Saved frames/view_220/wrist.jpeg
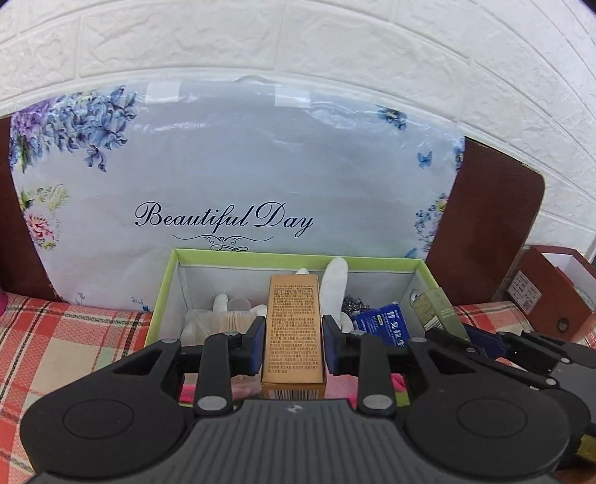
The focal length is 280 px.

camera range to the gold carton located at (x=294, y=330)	5.4 in
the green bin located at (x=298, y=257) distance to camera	11.3 in
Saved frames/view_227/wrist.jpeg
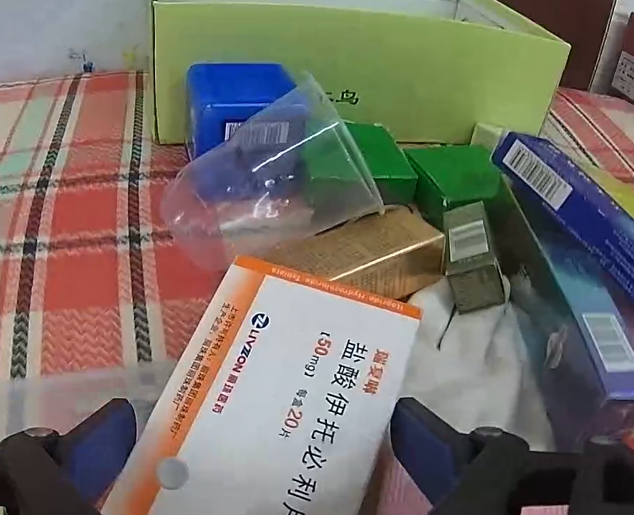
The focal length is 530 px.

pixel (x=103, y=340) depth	7.6 in
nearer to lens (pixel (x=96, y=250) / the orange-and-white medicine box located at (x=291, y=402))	the orange-and-white medicine box located at (x=291, y=402)
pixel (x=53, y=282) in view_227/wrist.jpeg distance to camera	8.3 in
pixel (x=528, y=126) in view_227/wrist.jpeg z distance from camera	14.4 in
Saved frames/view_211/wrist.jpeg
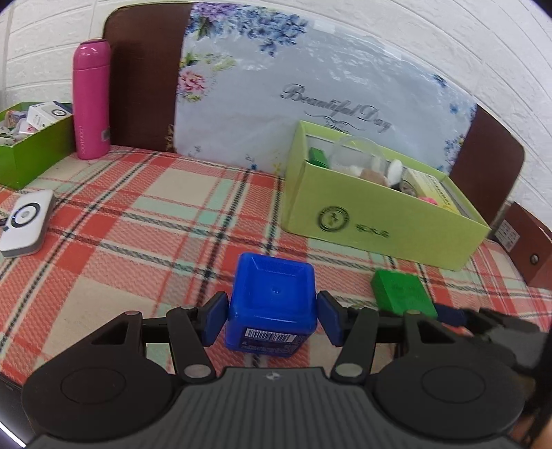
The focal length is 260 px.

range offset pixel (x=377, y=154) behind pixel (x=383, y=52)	3.6 in
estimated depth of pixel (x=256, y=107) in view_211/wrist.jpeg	13.6 in
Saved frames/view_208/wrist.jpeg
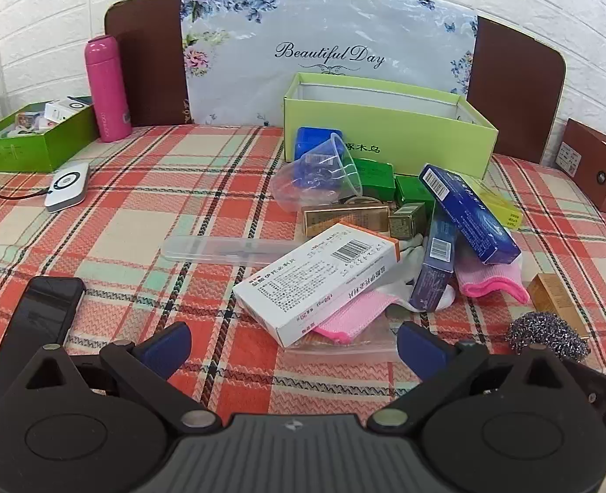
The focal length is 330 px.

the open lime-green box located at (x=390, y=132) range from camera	14.7 in
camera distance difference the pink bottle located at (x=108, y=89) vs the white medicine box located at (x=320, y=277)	8.4 in
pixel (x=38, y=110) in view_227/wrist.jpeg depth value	12.6 in
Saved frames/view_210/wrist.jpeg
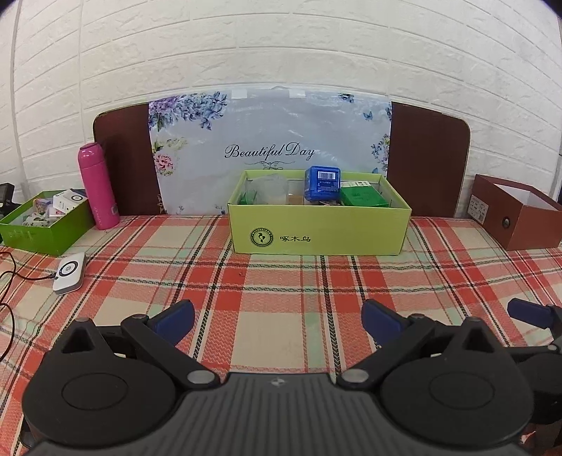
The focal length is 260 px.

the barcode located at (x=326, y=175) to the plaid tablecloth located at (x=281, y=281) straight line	7.8 in
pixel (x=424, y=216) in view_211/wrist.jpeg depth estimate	10.1 in
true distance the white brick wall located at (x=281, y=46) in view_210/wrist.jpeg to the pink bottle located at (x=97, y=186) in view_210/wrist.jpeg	18.8 in
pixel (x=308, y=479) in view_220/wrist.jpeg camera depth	1.4 in
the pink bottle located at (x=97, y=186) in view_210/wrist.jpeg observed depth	18.2 in
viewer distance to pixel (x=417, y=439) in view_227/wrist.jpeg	4.8 in
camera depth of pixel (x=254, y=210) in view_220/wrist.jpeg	10.1 in
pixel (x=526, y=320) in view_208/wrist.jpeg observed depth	8.3 in
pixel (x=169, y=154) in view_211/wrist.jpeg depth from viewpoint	15.0 in
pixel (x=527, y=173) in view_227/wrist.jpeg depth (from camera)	8.7 in
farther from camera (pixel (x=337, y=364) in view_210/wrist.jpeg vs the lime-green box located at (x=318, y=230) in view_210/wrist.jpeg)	the lime-green box located at (x=318, y=230) in view_210/wrist.jpeg
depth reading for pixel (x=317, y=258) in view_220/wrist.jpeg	11.4 in
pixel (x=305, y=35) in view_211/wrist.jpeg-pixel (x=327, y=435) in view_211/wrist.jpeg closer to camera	pixel (x=327, y=435) in view_211/wrist.jpeg
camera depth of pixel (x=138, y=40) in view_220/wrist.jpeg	6.7 in
